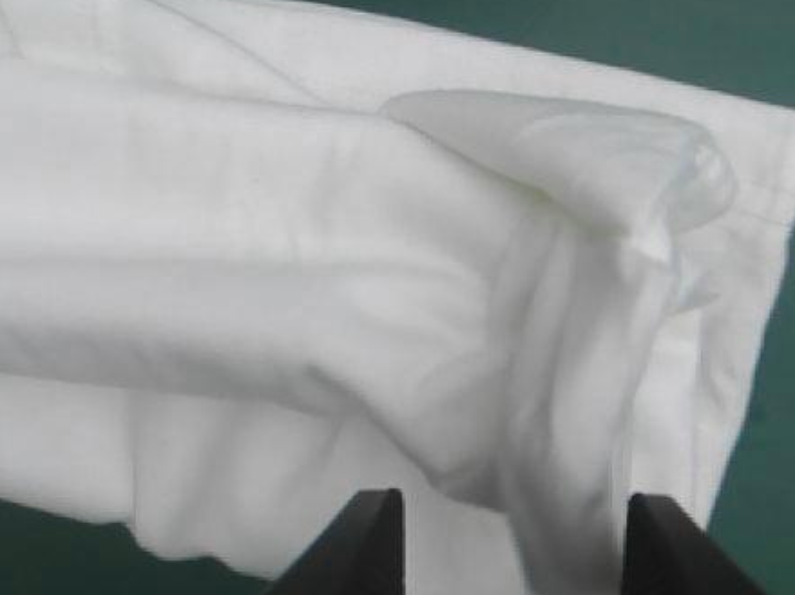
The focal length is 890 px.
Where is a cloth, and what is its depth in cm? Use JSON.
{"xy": [270, 255], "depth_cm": 19.0}
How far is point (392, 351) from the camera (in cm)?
17.9
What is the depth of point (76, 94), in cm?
18.8
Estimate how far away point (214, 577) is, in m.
0.236
